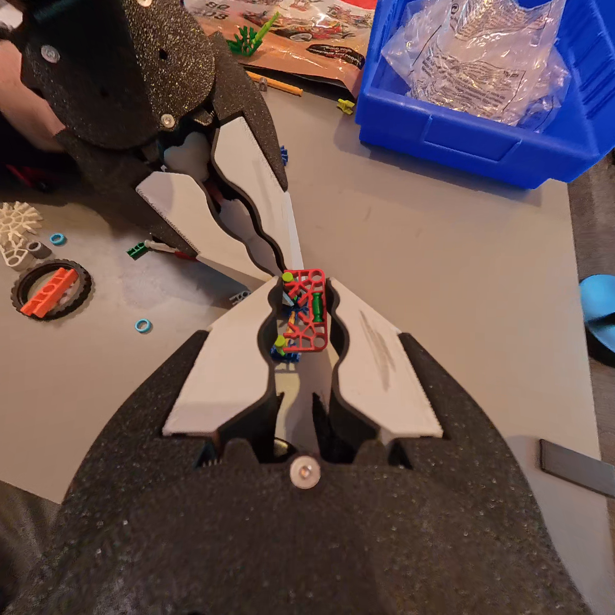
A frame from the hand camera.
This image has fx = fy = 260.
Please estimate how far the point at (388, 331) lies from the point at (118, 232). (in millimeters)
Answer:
222 millimeters
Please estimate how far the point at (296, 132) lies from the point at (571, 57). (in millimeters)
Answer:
306 millimeters
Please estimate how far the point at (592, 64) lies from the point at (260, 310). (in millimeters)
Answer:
399 millimeters
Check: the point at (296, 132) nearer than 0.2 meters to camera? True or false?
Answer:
False
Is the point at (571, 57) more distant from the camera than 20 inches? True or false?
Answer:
False
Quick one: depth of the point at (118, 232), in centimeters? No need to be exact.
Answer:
21 centimeters
